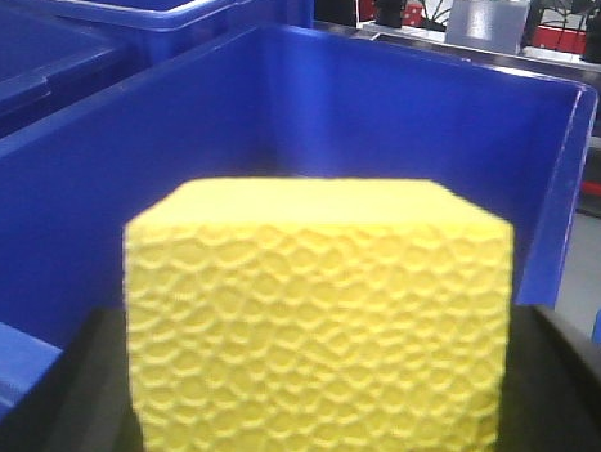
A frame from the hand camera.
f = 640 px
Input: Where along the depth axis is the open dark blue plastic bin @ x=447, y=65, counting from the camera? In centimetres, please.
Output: 60.6 cm
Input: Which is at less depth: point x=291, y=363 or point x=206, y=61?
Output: point x=291, y=363
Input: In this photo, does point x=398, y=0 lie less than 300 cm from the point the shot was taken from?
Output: yep
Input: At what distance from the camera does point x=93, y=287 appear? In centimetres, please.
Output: 53.3 cm
